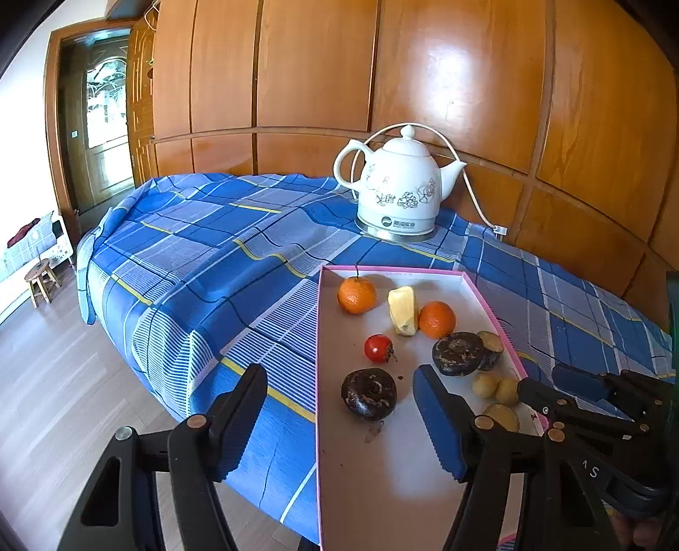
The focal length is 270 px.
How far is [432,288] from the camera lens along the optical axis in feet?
1.09

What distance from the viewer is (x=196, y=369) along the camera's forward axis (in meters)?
0.20

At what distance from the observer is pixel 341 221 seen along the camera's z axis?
0.50 metres

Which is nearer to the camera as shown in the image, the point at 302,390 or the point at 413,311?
the point at 302,390

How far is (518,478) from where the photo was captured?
0.435 ft

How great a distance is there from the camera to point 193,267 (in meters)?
0.35

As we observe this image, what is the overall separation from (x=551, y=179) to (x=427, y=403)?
593mm

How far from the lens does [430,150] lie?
1.763ft

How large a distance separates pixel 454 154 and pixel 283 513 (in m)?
0.59

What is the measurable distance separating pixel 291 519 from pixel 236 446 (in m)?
0.14

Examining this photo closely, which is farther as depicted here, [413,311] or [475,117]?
[475,117]

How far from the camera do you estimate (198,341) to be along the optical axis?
0.721ft

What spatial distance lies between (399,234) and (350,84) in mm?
418

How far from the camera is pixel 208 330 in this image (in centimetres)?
23.2

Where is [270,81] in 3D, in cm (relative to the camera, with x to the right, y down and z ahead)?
(-19.7, -57.3, 61.5)

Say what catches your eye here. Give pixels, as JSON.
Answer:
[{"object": "small stool", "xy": [42, 278]}]

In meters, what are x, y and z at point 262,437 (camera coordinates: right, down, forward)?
(-0.061, 0.126, 0.176)

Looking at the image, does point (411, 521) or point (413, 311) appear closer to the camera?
point (411, 521)
